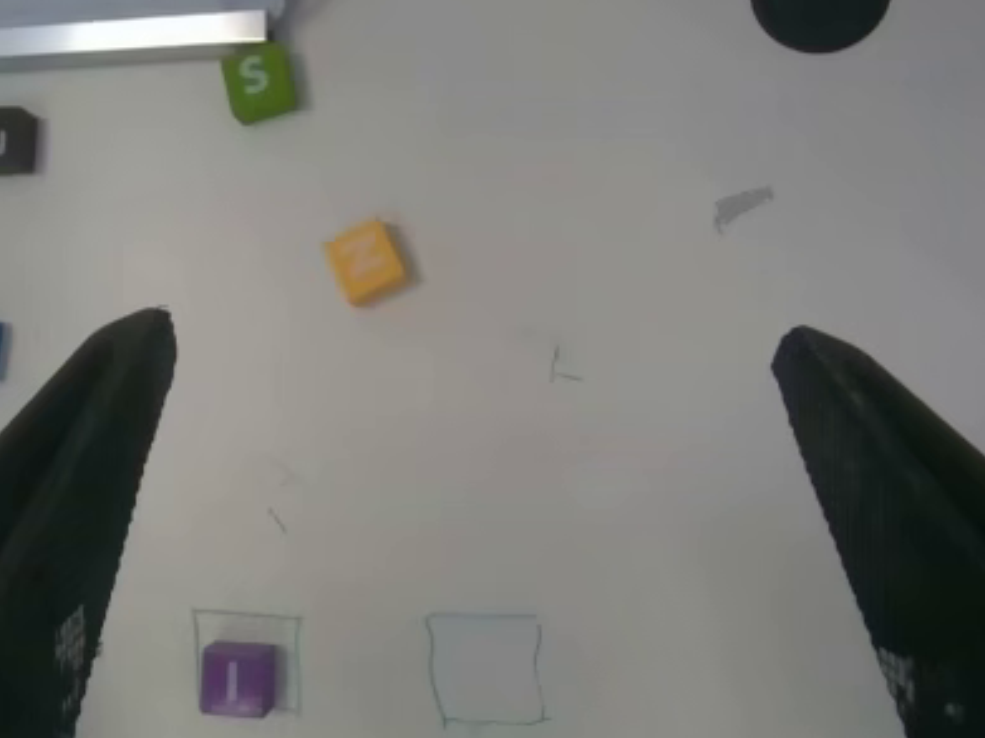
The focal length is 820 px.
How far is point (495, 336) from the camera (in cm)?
37.2
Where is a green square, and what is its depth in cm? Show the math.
Position in the image: (260, 94)
Edges: (252, 49), (267, 118)
Size in pixels = √((267 − 252)² + (118 − 49)²) = 71 px
True size ≈ 3.2 cm
Depth = focal length × true size ÷ size in pixels = 820 × 3.2 ÷ 71 = 37.0 cm
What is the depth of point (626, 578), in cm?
35.6
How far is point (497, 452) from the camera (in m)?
0.369
